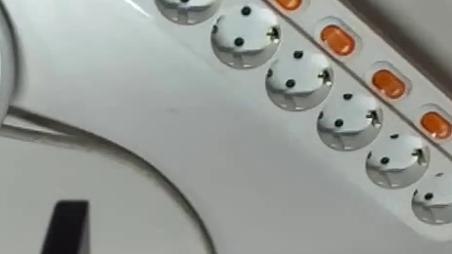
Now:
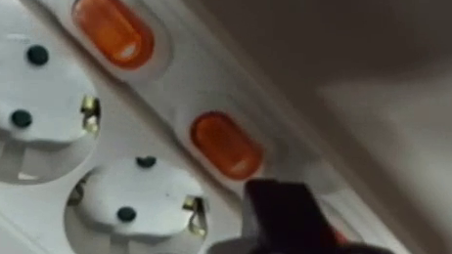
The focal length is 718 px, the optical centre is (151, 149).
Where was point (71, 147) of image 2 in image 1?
[314, 93]
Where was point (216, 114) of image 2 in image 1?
[383, 70]
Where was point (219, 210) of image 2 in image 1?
[386, 114]
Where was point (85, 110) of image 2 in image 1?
[320, 76]
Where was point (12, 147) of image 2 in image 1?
[287, 96]
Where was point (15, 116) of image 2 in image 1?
[287, 82]
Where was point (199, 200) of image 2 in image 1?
[374, 112]
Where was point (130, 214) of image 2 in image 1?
[341, 122]
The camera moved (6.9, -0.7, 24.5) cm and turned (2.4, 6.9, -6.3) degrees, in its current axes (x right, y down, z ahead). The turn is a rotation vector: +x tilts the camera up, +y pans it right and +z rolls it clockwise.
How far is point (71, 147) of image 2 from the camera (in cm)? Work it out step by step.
Same point in image 1: (314, 93)
Lens distortion: small
Corrected for the turn = (314, 93) rotated by (-2.4, -6.9, 6.3) degrees = (228, 137)
Parallax in x = 228 − 71 = 157 px
Pixels from centre = 228 − 151 = 77 px
Depth = (focal length × move right − pixels from centre × move ahead) ÷ parallax = (718 × 6.9 − 77 × 24.5) ÷ 157 = (4954.2 − 1886.5) ÷ 157 = 3067.7 ÷ 157 = 19.5 cm
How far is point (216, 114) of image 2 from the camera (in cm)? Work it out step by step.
Same point in image 1: (383, 70)
Lens distortion: small
Corrected for the turn = (383, 70) rotated by (-2.4, -6.9, 6.3) degrees = (296, 123)
Parallax in x = 296 − 216 = 80 px
Pixels from centre = 296 − 151 = 145 px
Depth = (focal length × move right − pixels from centre × move ahead) ÷ parallax = (718 × 6.9 − 145 × 24.5) ÷ 80 = (4954.2 − 3552.5) ÷ 80 = 1401.7 ÷ 80 = 17.5 cm
